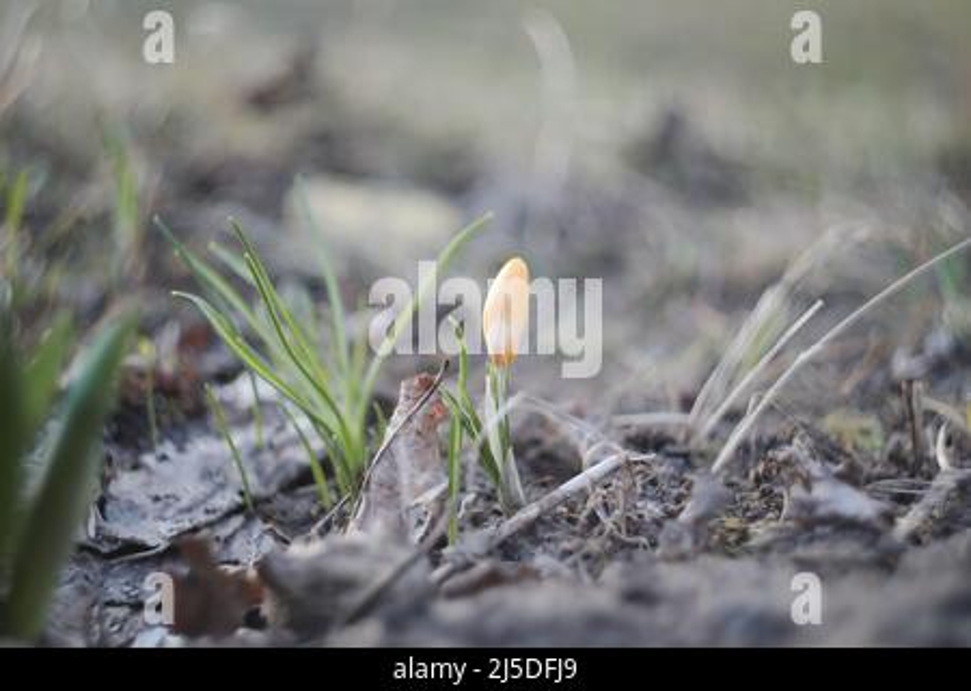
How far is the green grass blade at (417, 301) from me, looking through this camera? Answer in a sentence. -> In this image, the depth of the green grass blade at (417, 301) is roughly 47.9 cm.
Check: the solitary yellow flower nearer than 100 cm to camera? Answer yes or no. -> yes
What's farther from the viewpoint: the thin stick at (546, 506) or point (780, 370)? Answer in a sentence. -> In this photo, of the thin stick at (546, 506) and point (780, 370), the more distant one is point (780, 370).
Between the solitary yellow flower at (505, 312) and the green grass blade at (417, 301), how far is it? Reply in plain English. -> Straight-line distance, the green grass blade at (417, 301) to the solitary yellow flower at (505, 312): 3.8 cm.
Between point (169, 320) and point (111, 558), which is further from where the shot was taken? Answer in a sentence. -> Comparing point (111, 558) with point (169, 320), the object at greater depth is point (169, 320).
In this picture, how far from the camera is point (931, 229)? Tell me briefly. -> Along the camera's viewing axis, point (931, 229) is 59.5 cm out.
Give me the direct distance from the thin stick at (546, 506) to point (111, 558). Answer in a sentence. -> distance from the thin stick at (546, 506) to point (111, 558) is roughly 12.8 cm
